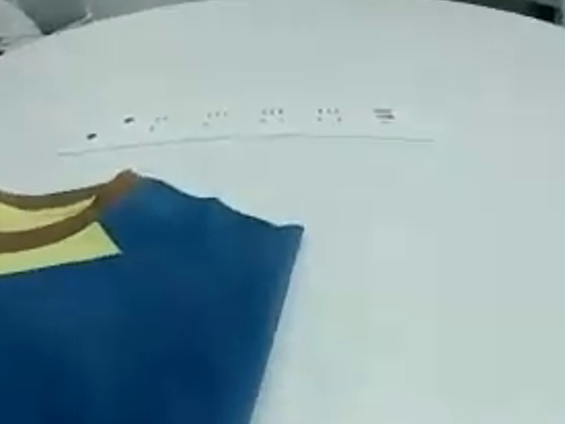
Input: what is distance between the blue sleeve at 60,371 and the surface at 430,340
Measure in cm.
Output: around 15.1 centimeters
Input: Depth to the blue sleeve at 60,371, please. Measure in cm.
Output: around 14.7 centimeters
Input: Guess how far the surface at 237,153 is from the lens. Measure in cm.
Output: around 28.2 centimeters
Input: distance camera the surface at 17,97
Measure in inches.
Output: around 18.6 inches
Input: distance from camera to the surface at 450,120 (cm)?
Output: around 31.6 centimeters
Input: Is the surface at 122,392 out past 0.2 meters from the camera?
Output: no
